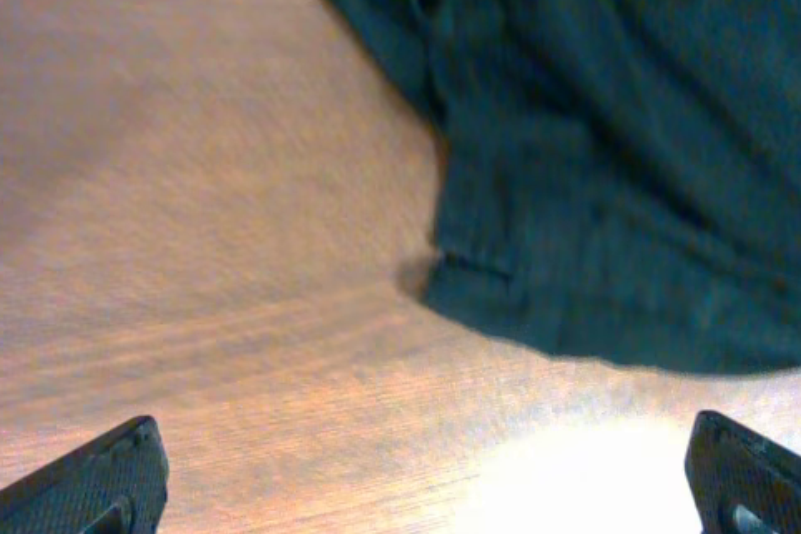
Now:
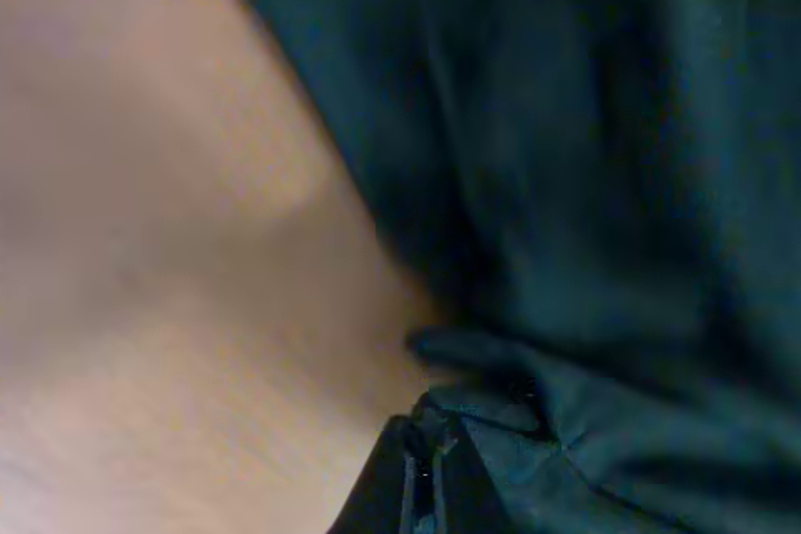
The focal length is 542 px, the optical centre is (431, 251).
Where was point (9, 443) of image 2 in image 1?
[233, 201]
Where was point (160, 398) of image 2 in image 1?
[299, 183]
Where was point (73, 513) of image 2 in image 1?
[264, 235]
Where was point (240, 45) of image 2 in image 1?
[322, 16]
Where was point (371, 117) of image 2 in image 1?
[391, 43]
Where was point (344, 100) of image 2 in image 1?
[377, 36]
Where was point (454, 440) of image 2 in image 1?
on the gripper
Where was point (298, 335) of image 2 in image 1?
[364, 154]
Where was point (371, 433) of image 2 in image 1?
[406, 204]
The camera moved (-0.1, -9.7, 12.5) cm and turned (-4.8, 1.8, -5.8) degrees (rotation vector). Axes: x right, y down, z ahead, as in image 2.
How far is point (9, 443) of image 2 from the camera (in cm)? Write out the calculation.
Same point in image 1: (233, 201)
Lens distortion: small
Corrected for the turn = (233, 201) rotated by (4.8, -1.8, 5.8) degrees = (219, 133)
Shift in y = 133 - 443 = -310 px
Pixels from centre = 133 - 251 = -118 px
Depth = (focal length * move down - pixels from centre * move ahead) / shift = (542 * (-9.7) - (-118) * 12.5) / (-310) = (-5257.4 - (-1475)) / (-310) = -3782.4 / (-310) = 12.2 cm
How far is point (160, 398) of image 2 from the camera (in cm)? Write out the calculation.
Same point in image 1: (299, 183)
Lens distortion: small
Corrected for the turn = (299, 183) rotated by (4.8, -1.8, 5.8) degrees = (289, 121)
Shift in y = 121 - 398 = -277 px
Pixels from centre = 121 - 251 = -130 px
Depth = (focal length * move down - pixels from centre * move ahead) / shift = (542 * (-9.7) - (-130) * 12.5) / (-277) = (-5257.4 - (-1625)) / (-277) = -3632.4 / (-277) = 13.1 cm
